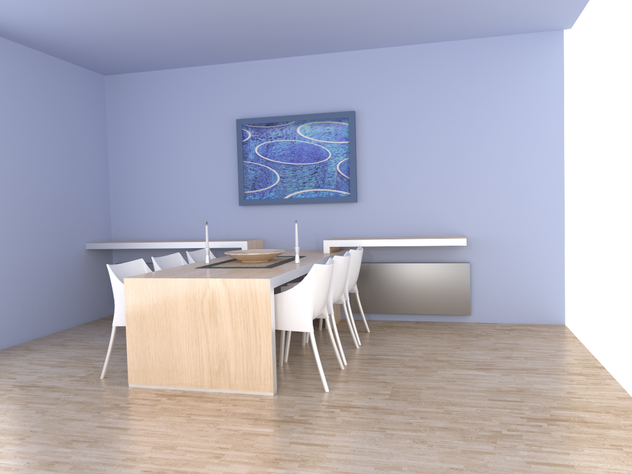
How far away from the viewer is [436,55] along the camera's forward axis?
5245 mm

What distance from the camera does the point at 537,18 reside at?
15.2ft

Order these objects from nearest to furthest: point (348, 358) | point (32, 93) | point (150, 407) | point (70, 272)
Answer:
point (150, 407) → point (348, 358) → point (32, 93) → point (70, 272)

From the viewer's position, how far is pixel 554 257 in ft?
16.7

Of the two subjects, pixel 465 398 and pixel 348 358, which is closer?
pixel 465 398

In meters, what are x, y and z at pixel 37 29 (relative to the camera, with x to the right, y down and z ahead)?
(-2.32, -1.73, 4.57)

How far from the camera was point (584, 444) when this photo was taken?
8.39 feet

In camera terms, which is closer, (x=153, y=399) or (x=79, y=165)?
(x=153, y=399)

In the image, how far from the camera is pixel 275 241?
575 centimetres

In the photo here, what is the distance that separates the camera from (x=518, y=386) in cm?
340

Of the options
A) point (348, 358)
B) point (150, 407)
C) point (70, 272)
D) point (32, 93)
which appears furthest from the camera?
point (70, 272)

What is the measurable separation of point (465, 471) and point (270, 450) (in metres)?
0.88

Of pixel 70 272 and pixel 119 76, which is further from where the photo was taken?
pixel 119 76

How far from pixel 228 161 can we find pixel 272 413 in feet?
11.1

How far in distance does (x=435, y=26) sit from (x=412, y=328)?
107 inches

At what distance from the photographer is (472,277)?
527 cm

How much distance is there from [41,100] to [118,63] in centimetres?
88

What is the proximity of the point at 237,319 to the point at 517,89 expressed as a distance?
346cm

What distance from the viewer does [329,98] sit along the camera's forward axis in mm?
5527

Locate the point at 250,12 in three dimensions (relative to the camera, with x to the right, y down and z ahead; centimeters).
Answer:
(-52, -177, 432)

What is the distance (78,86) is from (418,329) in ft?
14.0

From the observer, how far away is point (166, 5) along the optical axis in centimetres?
412

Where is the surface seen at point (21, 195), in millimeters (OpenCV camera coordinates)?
(-2660, -377, 4951)
